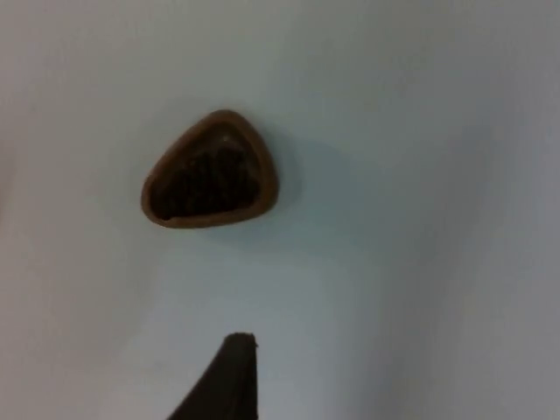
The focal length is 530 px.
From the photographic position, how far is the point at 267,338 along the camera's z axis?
14.66 inches

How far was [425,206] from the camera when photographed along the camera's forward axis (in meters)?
0.377

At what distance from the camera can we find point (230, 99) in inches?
15.34

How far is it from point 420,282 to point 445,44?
173 millimetres

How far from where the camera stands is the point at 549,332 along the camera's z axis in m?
0.367

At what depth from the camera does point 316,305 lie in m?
0.373

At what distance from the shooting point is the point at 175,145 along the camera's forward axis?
370 mm

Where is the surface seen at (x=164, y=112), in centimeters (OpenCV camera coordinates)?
(-8.3, -8.2, 39.0)

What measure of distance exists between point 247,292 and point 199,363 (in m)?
0.059

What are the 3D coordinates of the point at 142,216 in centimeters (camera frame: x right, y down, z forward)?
(-9.8, -0.6, 38.3)

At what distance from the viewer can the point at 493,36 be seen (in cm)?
38.8

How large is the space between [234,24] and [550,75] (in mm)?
231

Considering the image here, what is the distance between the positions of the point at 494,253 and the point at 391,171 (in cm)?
9.1

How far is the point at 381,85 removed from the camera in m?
0.387

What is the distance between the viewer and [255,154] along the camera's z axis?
357 mm

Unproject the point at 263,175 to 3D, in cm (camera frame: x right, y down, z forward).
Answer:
(-1.0, -3.3, 35.3)

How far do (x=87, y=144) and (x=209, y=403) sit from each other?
34.0cm

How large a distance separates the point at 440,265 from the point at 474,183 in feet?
0.207
